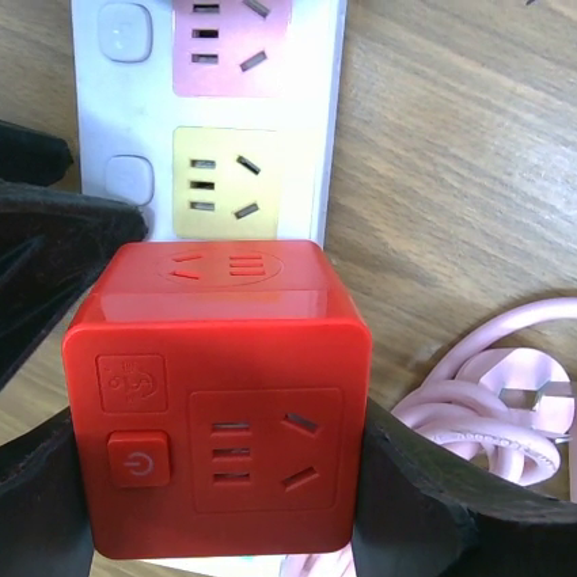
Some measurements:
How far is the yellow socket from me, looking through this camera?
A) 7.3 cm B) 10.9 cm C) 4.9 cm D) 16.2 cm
D
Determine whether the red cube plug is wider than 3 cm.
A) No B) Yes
B
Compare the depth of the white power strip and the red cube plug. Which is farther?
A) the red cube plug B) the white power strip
B
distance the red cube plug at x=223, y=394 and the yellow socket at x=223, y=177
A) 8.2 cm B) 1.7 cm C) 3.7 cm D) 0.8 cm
A
